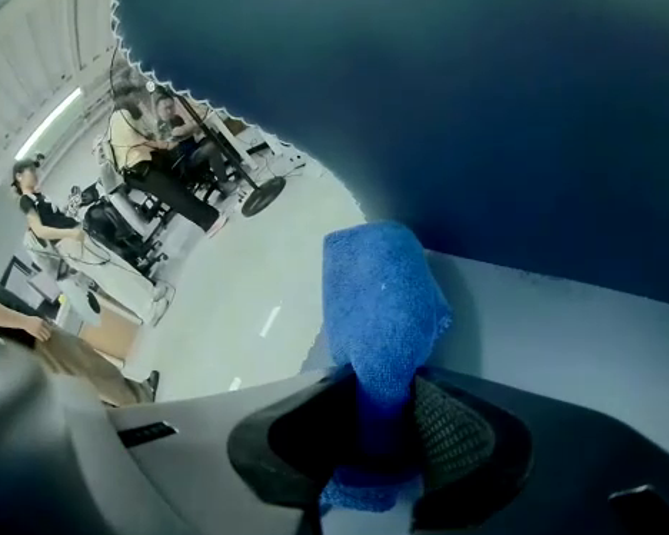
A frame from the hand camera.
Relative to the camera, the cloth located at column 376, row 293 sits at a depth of 0.103 m.
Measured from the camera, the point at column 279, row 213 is 1.322 m away.
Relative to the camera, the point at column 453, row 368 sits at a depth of 0.105 m.
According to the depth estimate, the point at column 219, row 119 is 1.904 m from the camera.
